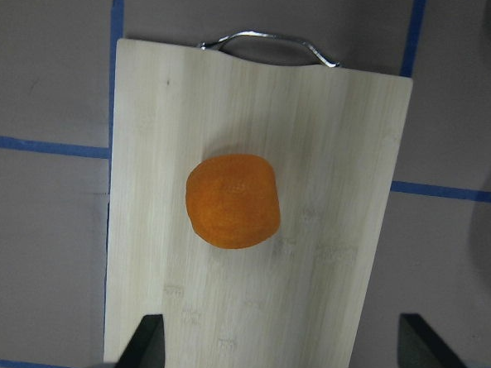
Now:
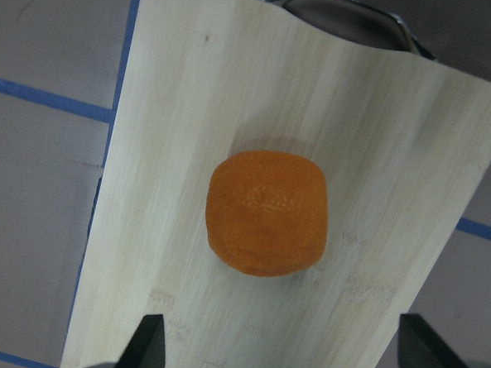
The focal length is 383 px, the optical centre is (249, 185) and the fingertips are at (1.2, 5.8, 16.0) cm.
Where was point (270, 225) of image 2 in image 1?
[231, 204]
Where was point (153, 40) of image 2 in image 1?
[130, 91]
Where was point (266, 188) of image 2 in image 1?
[223, 179]
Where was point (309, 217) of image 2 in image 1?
[257, 193]
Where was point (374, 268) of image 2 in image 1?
[335, 233]
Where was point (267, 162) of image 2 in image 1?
[223, 162]
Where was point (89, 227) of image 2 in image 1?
[106, 244]
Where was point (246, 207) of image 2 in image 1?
[211, 195]
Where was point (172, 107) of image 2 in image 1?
[152, 137]
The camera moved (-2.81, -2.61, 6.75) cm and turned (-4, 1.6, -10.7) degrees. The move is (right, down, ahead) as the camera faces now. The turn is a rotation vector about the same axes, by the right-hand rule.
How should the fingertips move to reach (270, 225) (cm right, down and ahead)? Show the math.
Match in image 1: (231, 204)
Lens distortion: small
Corrected for the turn = (231, 204) rotated by (4, -1.6, 10.7) degrees = (220, 173)
Disparity in y = 173 − 225 = -52 px
Pixels from centre = 173 − 185 = -12 px
Depth = (focal length × move down − pixels from centre × move ahead) ÷ disparity = (383 × (-2.61) − (-12) × 6.75) ÷ (-52) = (-999.63 − (-81)) ÷ (-52) = -918.63 ÷ (-52) = 17.7 cm
Right of the camera = (x − centre x) × depth ÷ focal length = (270 − 249) × 17.7 ÷ 383 = 1.0 cm
Down from the camera = (y − centre y) × depth ÷ focal length = (225 − 185) × 17.7 ÷ 383 = 1.8 cm
Offset = (right, down, depth) − fingertips = (1.0, 1.8, 17.7) − (1.2, 5.8, 16.0) = (-0.2, -4.0, 1.7) cm
Between the fingers? no
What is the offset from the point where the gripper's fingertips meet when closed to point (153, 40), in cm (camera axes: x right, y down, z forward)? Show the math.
Match in image 1: (130, 91)
Lens distortion: small
Corrected for the turn = (130, 91) rotated by (4, -1.6, 10.7) degrees = (138, 39)
Disparity in x = 138 − 153 = -15 px
Pixels from centre = 138 − 249 = -111 px
Depth = (focal length × move right − pixels from centre × move ahead) ÷ disparity = (383 × (-2.81) − (-111) × 6.75) ÷ (-15) = (-1076.23 − (-749.25)) ÷ (-15) = -326.98 ÷ (-15) = 21.8 cm
Right of the camera = (x − centre x) × depth ÷ focal length = (153 − 249) × 21.8 ÷ 383 = -5.5 cm
Down from the camera = (y − centre y) × depth ÷ focal length = (40 − 185) × 21.8 ÷ 383 = -8.3 cm
Offset = (right, down, depth) − fingertips = (-5.5, -8.3, 21.8) − (1.2, 5.8, 16.0) = (-6.7, -14.1, 5.8) cm
Between the fingers? no
